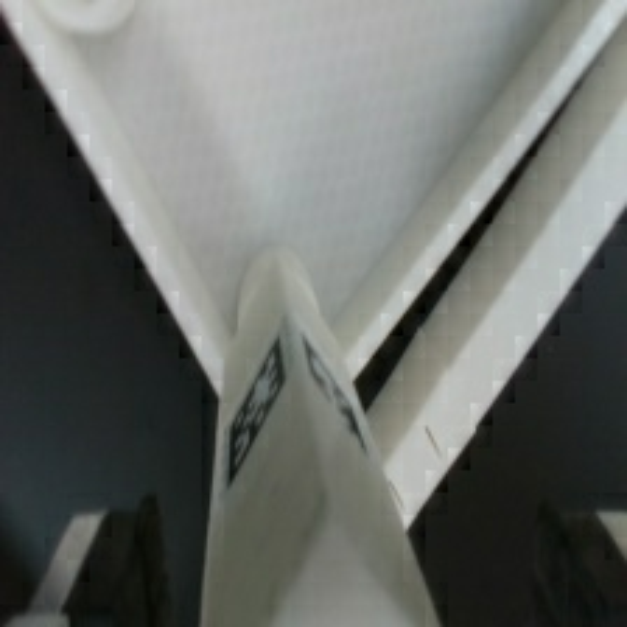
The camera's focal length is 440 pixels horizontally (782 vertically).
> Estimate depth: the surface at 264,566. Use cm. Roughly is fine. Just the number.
7
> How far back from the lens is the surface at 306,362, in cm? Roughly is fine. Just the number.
10
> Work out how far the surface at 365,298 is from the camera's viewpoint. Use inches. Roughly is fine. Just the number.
8
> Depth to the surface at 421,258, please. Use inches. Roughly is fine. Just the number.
7
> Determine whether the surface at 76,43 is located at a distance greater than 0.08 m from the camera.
yep
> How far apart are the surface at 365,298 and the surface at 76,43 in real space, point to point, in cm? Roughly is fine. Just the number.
12
